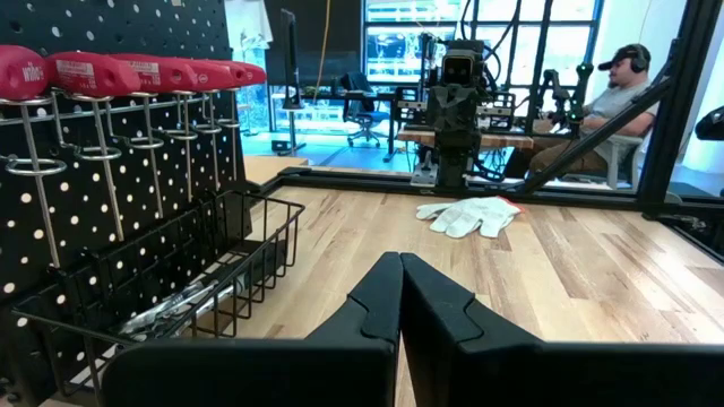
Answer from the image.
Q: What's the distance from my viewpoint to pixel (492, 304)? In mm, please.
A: 348 mm
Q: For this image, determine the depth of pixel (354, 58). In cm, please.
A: 355.1 cm
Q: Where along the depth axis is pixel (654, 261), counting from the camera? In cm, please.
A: 41.4 cm
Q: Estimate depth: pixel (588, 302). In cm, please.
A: 34.9 cm
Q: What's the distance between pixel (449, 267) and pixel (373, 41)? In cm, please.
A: 353.1 cm
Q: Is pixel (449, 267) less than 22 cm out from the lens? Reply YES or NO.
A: NO
